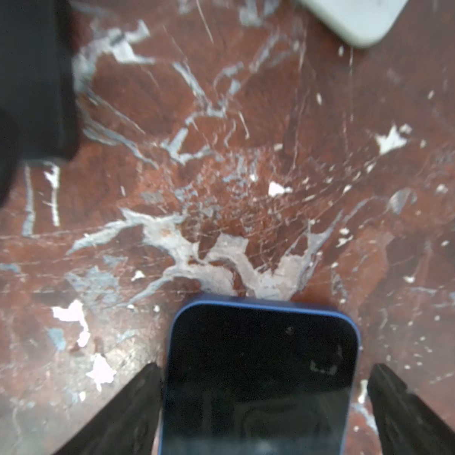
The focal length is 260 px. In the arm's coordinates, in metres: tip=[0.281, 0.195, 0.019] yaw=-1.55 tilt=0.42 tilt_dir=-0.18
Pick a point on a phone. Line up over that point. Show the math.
Phone: at (258, 378)
Going straight down, the gripper lands at: (265, 373)
Gap right in the image ≈ -0.003 m
Gap up in the image ≈ -0.001 m
Image right, in the arm's axes = (cos(yaw), sin(yaw)) = (cos(-1.55), sin(-1.55)) = (0.021, -1.000)
Image up, in the arm's axes = (-sin(yaw), cos(yaw)) = (1.000, 0.021)
Move = gap right × image right + gap up × image up = -0.003 × (0.021, -1.000) + (-0.001) × (1.000, 0.021) = (-0.001, 0.003) m
Target = tip + move = (0.281, 0.195) + (-0.001, 0.003) = (0.280, 0.198) m
Length of the move = √((-0.001)² + 0.003²) = 0.003 m
Lined up already (within 0.02 m)? 0.003 < 0.02, so yes
